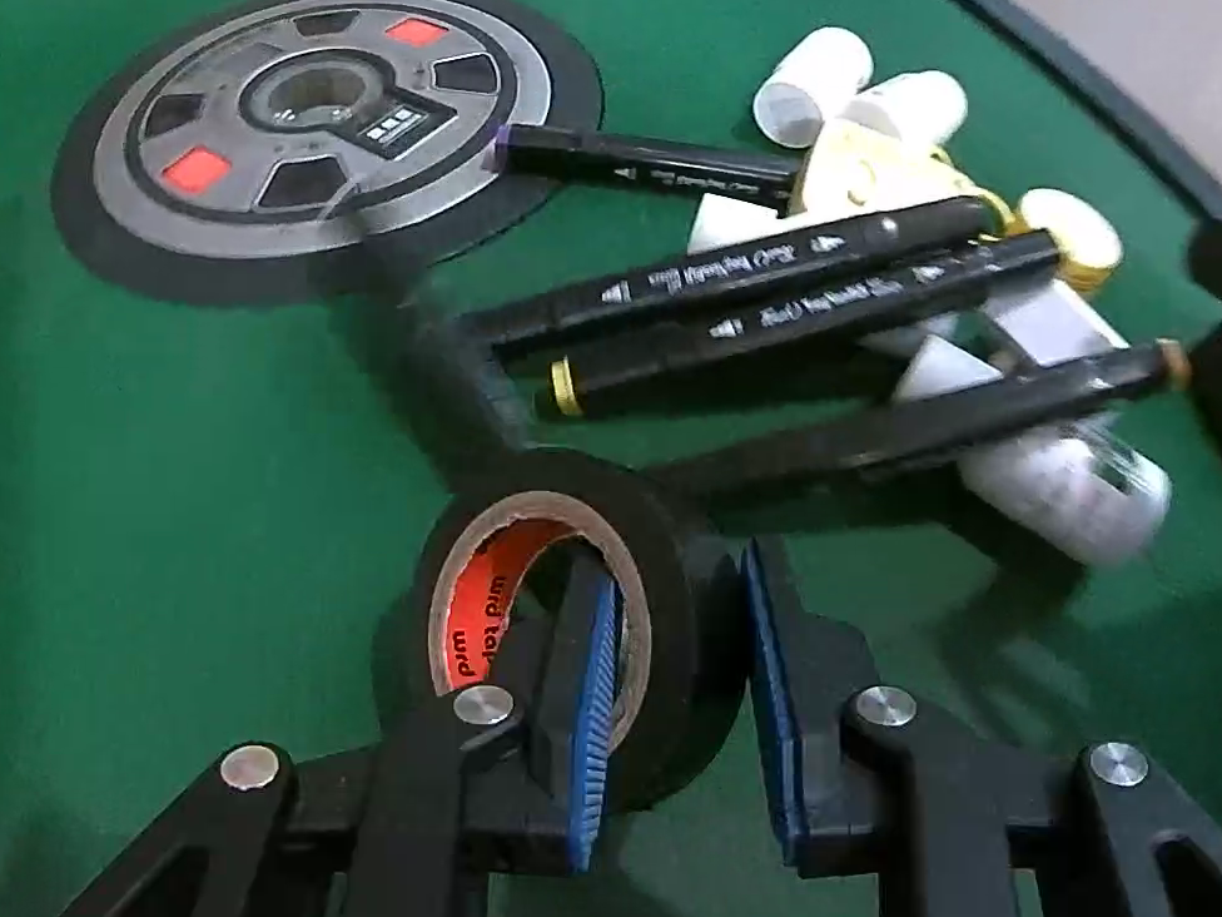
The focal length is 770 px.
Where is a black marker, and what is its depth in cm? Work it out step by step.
Location: (844, 246)
Opposite edges: (471, 335), (994, 213)
Span in pixels = sqrt((994 - 471)**2 + (335 - 213)**2) = 537 px
Physical span ~ 14.7 cm
Depth = focal length * physical span / span in pixels = 770 * 14.7 / 537 = 21.1 cm
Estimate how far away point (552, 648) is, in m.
0.09
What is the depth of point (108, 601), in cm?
14.3
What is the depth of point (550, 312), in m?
0.20
